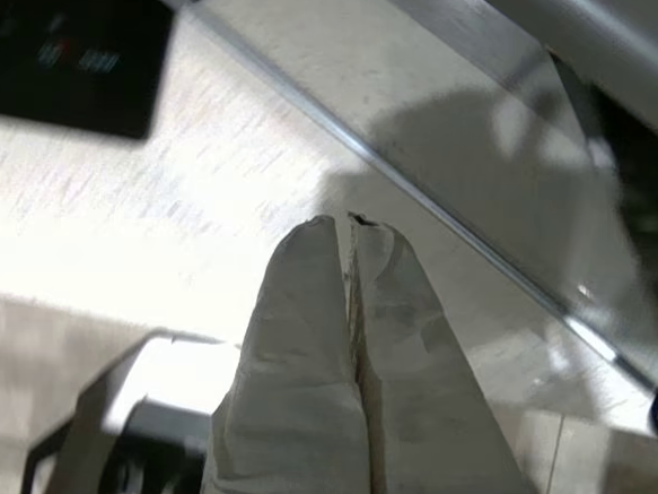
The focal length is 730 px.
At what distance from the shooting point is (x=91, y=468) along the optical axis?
100.8 cm

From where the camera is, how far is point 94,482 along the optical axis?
1007 mm

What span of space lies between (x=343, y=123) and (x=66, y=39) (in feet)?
0.55

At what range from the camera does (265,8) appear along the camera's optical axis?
15.56 inches

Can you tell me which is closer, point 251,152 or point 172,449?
point 251,152

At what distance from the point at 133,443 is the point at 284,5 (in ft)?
2.56

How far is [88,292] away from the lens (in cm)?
40.2

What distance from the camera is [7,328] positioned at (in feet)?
4.25

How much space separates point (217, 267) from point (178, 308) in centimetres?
3.1

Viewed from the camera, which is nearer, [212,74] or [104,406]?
[212,74]

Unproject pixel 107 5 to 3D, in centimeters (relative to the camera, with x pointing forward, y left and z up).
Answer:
(40.7, 12.5, 13.6)

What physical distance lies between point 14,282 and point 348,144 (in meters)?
0.21

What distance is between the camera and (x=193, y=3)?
0.40m

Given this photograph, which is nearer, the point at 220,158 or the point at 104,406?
the point at 220,158

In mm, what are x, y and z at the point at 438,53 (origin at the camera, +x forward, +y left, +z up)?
(382, -54, 98)

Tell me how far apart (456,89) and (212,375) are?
707mm

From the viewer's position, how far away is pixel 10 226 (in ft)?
1.35

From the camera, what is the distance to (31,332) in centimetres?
128.9

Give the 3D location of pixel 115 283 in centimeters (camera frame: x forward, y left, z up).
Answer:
(40.1, 12.0, -2.0)

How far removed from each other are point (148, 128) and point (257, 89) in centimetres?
6.5

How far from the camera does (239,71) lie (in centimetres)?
39.8
